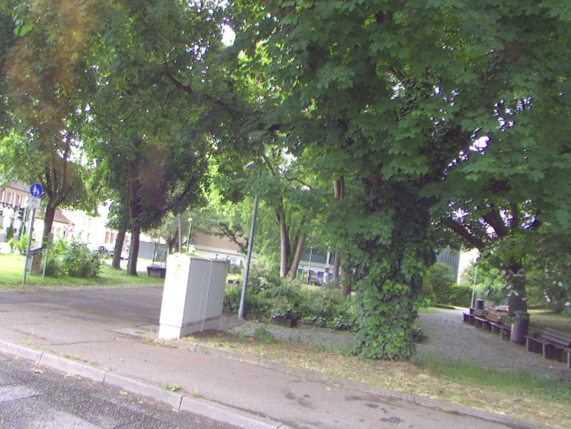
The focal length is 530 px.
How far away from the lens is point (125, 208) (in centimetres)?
2645

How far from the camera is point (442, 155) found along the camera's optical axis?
863 cm

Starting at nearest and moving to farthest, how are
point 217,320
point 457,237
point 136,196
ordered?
point 217,320 → point 136,196 → point 457,237

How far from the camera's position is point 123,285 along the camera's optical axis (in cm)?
2076

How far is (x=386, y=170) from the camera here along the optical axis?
23.0ft

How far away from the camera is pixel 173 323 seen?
8113 millimetres

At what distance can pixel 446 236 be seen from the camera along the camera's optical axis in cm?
3330

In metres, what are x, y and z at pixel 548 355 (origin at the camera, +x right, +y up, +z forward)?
(7.16, -3.76, 15.41)

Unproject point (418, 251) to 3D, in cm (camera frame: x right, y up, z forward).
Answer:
(204, -57, 856)

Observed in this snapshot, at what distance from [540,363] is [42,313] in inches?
472

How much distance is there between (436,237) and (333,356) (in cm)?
246

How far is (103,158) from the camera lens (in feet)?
84.9

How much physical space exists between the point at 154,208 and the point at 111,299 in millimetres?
12344

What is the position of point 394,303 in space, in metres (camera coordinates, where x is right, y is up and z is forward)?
(1.74, -1.40, 8.79)

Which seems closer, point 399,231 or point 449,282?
point 399,231

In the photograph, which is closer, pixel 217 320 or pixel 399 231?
pixel 399 231

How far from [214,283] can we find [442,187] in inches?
168

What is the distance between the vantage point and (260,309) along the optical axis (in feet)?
47.9

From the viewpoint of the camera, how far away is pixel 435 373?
8.56 metres

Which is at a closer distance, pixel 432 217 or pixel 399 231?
pixel 399 231

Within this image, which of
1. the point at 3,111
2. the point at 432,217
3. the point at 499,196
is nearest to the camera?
the point at 499,196

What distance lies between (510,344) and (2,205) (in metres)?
54.7

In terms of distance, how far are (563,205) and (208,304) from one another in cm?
557
